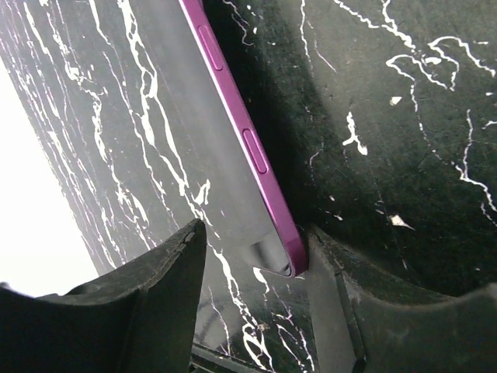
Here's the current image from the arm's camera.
gripper to the purple phone: go left or go right?
Right

